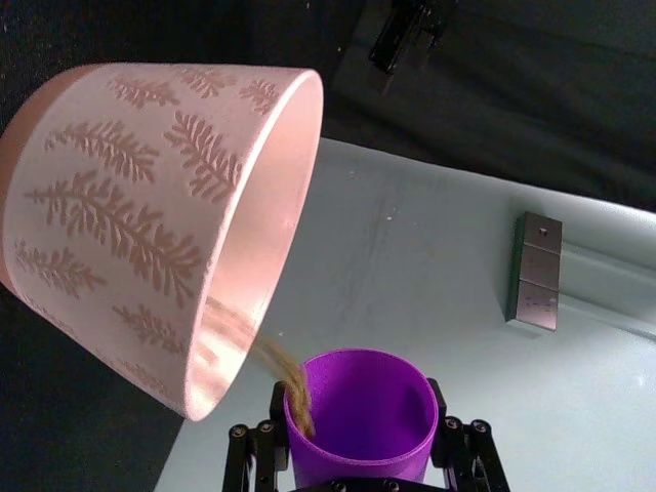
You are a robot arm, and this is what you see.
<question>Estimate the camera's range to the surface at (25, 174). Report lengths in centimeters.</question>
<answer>roughly 11.0 cm</answer>
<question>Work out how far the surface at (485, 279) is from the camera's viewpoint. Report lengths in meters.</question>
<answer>roughly 0.871 m</answer>
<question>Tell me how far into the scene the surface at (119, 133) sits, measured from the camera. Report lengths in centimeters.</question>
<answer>roughly 10.6 cm</answer>
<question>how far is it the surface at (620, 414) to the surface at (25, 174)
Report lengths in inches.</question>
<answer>roughly 39.4 in</answer>
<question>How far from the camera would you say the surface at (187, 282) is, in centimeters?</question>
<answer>roughly 9.5 cm</answer>
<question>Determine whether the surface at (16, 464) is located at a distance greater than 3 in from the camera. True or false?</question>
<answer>true</answer>
